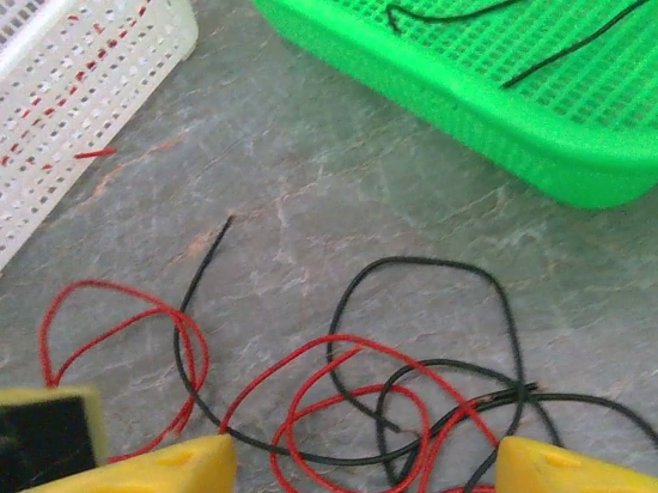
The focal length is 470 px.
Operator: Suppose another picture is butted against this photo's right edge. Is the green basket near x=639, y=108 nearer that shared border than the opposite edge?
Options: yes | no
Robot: yes
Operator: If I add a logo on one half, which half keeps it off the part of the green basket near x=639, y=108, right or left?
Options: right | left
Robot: left
